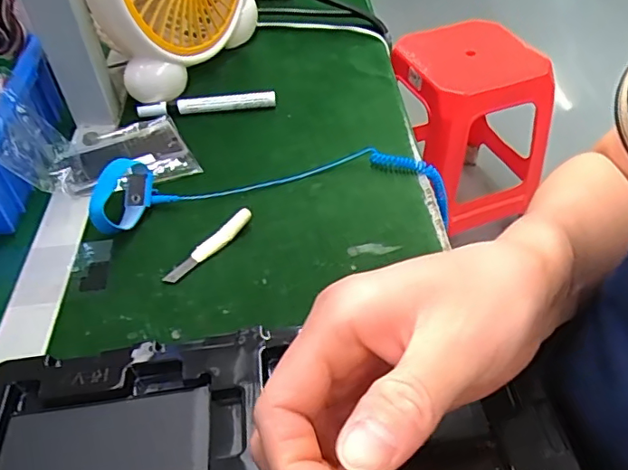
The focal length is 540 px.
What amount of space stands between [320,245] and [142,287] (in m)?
0.14

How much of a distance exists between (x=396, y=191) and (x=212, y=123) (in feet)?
0.70

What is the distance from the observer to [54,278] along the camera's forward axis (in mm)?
421

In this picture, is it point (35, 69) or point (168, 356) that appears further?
point (35, 69)

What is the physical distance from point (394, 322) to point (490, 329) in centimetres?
3.1

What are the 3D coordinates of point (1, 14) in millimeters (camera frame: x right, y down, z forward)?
(-284, -201, 492)

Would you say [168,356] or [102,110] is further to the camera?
[102,110]

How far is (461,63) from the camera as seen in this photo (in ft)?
3.92

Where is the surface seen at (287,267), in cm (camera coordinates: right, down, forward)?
(-2.1, 2.6, 42.1)

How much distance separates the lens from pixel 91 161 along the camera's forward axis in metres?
0.51

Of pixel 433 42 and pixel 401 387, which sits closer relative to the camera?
pixel 401 387

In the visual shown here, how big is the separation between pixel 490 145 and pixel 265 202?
4.105 feet

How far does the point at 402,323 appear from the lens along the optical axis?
0.593 feet

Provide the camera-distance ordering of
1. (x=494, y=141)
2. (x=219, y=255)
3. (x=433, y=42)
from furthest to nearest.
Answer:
(x=494, y=141), (x=433, y=42), (x=219, y=255)

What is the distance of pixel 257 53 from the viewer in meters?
0.65

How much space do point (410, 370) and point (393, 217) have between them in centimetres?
29.3

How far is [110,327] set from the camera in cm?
38.8

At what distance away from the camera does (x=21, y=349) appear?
1.245ft

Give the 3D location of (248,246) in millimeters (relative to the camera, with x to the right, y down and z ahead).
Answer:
(-53, 9, 435)

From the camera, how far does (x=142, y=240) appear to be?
443 mm

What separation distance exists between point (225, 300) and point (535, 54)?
1071 millimetres

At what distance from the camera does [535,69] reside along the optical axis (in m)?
1.18

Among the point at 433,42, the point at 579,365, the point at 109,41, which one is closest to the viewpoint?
the point at 579,365
